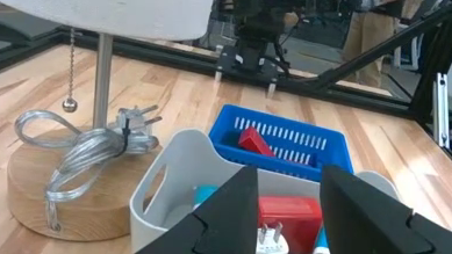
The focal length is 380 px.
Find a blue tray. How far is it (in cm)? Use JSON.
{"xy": [307, 146], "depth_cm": 48.2}
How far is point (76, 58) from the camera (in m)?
0.675
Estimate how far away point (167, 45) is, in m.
0.834
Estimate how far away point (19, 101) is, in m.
0.487
